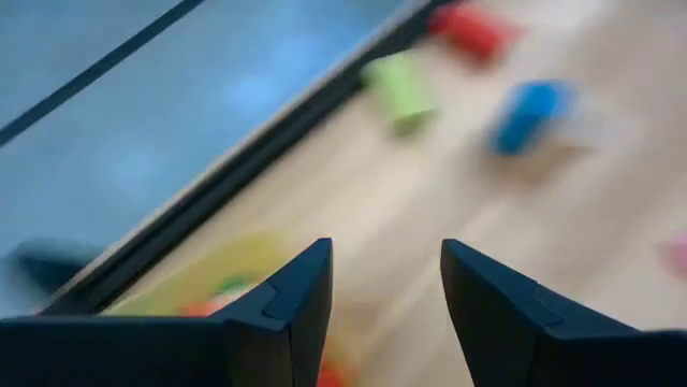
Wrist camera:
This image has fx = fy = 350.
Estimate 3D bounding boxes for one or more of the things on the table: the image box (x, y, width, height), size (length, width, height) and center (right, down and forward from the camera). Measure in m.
- green cylinder: [364, 52, 70, 82], [0.068, 0.038, 0.026], [0.046, -0.083, 0.293] m

